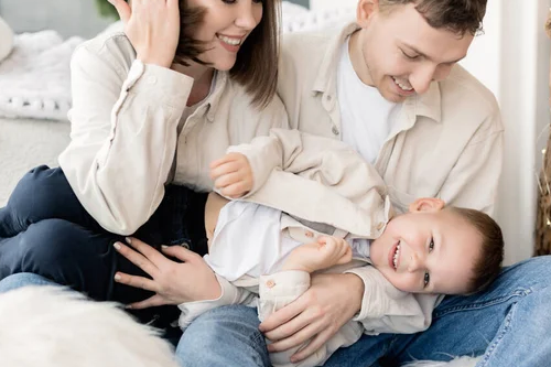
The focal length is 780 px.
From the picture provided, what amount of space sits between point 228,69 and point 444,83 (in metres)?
0.42

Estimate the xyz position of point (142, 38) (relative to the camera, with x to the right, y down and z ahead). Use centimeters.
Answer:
(-22, -24, 128)

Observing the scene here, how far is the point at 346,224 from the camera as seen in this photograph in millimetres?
1319

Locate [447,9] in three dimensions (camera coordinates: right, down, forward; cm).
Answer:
(28, -28, 127)

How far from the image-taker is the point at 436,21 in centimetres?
128

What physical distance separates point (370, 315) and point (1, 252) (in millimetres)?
622

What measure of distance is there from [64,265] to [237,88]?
1.59 feet

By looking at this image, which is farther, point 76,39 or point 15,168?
point 76,39

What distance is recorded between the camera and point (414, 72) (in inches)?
52.6

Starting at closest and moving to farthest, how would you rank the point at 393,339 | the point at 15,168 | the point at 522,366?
the point at 522,366 → the point at 393,339 → the point at 15,168

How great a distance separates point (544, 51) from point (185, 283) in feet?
3.70

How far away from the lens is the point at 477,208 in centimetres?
147

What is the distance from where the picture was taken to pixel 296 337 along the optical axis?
124 centimetres

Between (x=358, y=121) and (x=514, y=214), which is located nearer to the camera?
(x=358, y=121)

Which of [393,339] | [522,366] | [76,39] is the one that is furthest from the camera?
[76,39]

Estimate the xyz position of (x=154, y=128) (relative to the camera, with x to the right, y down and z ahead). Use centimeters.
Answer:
(-19, -9, 125)

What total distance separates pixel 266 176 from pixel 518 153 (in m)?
0.89

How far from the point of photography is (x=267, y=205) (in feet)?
4.31

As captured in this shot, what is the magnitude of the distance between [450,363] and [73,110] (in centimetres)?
78

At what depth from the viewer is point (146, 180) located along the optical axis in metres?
1.23

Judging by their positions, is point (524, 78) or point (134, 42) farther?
point (524, 78)

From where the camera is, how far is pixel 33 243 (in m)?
1.20

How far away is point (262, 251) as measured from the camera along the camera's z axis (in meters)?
1.28
